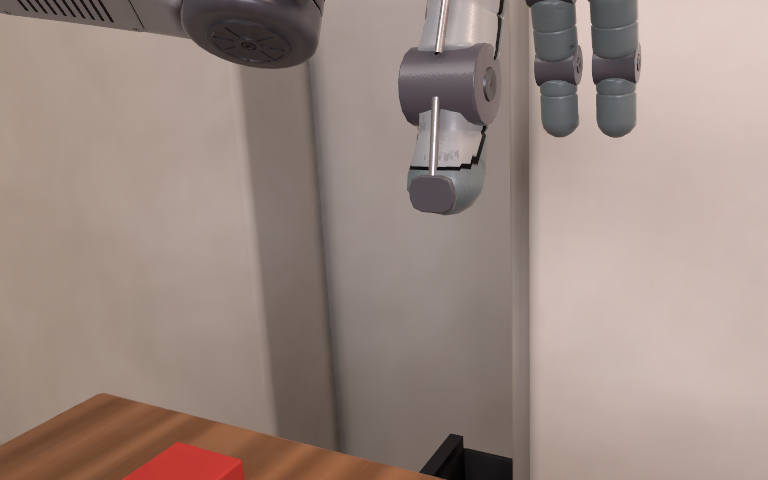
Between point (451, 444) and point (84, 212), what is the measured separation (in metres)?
1.086

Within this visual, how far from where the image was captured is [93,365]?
1.755 metres

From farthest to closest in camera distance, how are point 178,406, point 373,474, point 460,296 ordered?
point 178,406 → point 460,296 → point 373,474

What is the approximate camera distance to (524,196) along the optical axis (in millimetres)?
711

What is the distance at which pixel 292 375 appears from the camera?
1554mm

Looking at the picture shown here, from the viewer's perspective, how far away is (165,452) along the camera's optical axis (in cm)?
39.9

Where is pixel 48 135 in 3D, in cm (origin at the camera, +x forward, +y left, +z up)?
(161.8, 78.4, 24.4)

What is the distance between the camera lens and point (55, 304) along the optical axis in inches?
69.57

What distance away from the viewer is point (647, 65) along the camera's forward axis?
561mm

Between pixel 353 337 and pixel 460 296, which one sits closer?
pixel 460 296

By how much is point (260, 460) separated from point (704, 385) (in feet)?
1.269

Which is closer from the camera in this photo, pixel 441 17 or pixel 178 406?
pixel 441 17

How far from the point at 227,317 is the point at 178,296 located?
0.460ft

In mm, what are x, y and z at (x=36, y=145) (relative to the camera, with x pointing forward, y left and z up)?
(1647, 827, 225)

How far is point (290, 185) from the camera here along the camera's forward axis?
149.6cm

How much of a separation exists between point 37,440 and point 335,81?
1115 millimetres

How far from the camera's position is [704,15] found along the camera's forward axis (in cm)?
53.4

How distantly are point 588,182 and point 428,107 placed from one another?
0.483 m

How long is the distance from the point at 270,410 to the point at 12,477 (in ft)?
3.452

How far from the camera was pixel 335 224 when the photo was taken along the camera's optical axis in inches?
62.99

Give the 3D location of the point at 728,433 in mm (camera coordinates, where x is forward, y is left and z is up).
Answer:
(604, -300, -169)

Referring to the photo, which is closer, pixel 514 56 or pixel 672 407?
pixel 672 407

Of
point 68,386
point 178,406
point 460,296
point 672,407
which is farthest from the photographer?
point 68,386
